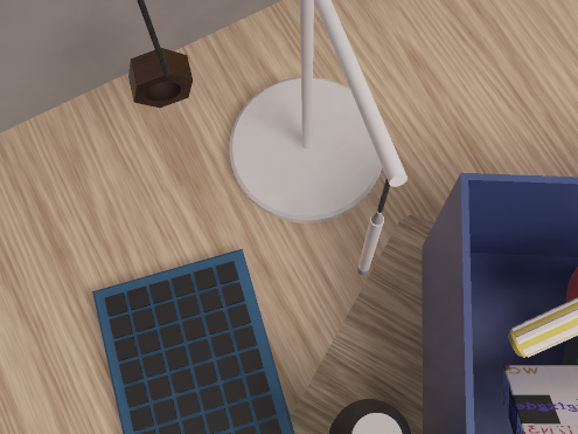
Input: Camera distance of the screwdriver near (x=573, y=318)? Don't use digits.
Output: forty-seven centimetres
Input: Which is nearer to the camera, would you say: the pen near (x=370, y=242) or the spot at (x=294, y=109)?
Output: the pen near (x=370, y=242)
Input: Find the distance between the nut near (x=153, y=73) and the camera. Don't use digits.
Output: forty-nine centimetres
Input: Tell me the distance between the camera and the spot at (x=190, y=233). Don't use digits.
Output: sixty-five centimetres
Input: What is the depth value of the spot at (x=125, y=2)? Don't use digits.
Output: sixty-one centimetres
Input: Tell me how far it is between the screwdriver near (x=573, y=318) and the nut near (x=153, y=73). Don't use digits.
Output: thirty-one centimetres
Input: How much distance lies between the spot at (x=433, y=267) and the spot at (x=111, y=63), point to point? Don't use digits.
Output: thirty-four centimetres
